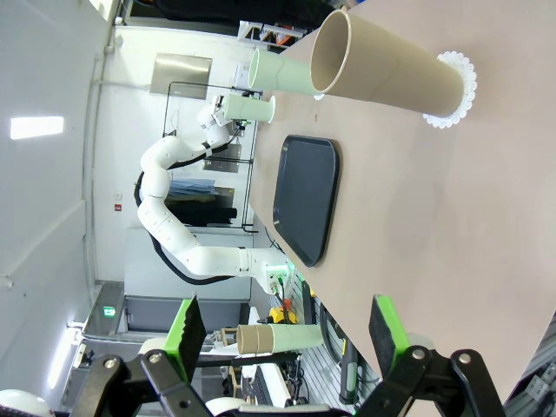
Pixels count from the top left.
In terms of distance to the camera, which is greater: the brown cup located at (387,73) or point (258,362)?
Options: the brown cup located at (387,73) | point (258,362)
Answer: point (258,362)
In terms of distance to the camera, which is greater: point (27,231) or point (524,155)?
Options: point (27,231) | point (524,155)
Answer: point (27,231)
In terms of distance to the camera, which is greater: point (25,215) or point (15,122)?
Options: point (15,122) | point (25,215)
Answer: point (25,215)
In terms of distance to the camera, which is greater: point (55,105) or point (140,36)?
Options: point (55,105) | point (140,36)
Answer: point (140,36)
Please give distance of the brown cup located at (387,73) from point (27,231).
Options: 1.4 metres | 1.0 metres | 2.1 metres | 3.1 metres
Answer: 3.1 metres
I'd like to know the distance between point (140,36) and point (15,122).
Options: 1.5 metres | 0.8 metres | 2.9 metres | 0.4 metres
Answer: 2.9 metres
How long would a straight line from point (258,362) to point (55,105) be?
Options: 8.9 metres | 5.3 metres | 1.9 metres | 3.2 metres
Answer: 3.2 metres
